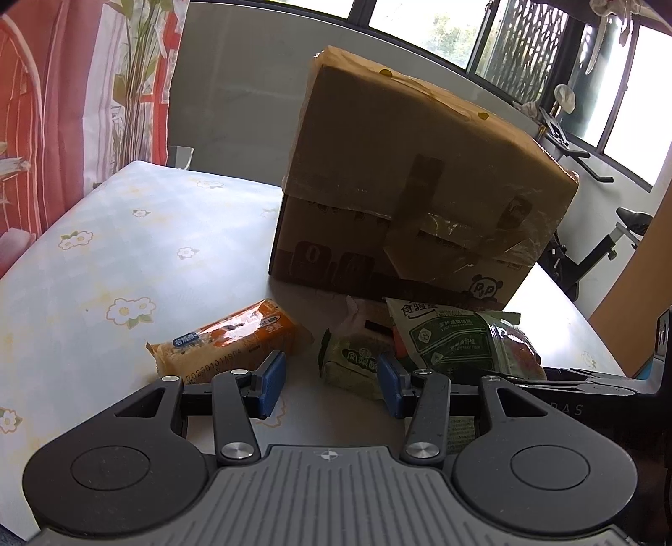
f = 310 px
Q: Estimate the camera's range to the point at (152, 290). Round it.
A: 26 centimetres
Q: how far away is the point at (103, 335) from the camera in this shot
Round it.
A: 21 centimetres
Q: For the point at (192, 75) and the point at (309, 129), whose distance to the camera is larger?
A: the point at (192, 75)
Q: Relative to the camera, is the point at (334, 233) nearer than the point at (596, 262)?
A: yes
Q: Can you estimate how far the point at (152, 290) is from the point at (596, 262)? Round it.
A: 169 centimetres
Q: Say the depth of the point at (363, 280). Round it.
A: 33 centimetres
